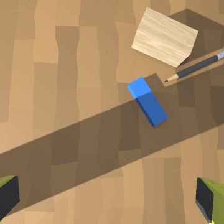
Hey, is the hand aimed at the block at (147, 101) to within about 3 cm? No
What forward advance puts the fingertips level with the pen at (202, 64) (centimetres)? 15.9 cm
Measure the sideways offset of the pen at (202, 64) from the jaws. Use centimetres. Right: 12.2 cm
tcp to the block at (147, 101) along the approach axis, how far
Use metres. 0.129 m
